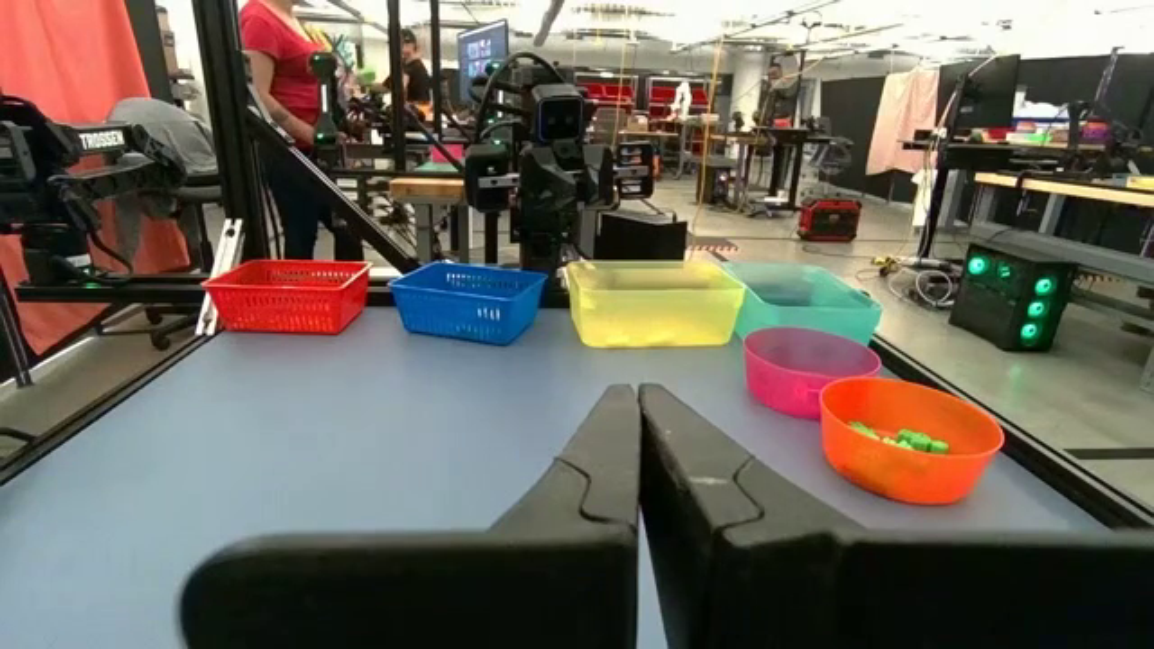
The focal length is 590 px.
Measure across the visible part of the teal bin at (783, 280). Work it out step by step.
Actual size: about 13.5 cm
Edge pixels: (745, 300), (879, 306)
Size in pixels = sqrt((879 - 745)^2 + (306 - 300)^2) = 134 px
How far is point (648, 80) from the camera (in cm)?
506.5
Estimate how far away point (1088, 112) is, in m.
3.476
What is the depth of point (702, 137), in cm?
513.6
